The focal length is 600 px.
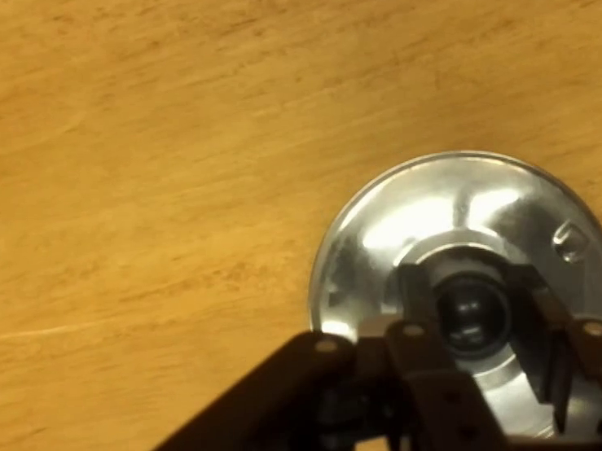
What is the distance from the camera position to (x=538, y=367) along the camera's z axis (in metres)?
0.14

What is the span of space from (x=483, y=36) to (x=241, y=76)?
79 mm

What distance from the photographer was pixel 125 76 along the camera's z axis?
210 mm

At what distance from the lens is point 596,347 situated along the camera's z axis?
0.378 feet

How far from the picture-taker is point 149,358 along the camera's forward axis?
214 millimetres

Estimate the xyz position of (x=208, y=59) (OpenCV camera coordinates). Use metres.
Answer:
(-0.030, -0.055, 0.203)

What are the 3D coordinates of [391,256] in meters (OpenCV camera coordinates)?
(0.028, 0.009, 0.181)

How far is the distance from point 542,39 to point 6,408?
8.84 inches

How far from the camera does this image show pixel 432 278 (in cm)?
16.6

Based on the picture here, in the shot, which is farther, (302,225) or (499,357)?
(302,225)

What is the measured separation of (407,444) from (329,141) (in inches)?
4.62

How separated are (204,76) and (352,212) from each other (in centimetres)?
6.9

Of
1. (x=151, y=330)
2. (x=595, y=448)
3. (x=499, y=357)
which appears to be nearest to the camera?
(x=595, y=448)

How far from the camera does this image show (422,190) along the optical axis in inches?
7.03

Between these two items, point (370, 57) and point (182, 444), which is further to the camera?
point (370, 57)

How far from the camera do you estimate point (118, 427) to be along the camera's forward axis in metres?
0.22

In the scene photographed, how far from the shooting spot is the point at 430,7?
0.615 ft

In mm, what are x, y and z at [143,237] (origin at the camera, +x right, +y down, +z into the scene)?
(-53, 4, 212)

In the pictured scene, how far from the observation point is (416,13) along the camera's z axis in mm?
188

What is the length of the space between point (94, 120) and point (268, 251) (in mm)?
74

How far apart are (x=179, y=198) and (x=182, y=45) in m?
0.05

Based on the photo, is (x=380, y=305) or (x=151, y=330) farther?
(x=151, y=330)

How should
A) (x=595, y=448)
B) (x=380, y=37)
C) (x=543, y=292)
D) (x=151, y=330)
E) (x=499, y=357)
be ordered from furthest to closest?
(x=151, y=330) → (x=380, y=37) → (x=499, y=357) → (x=543, y=292) → (x=595, y=448)
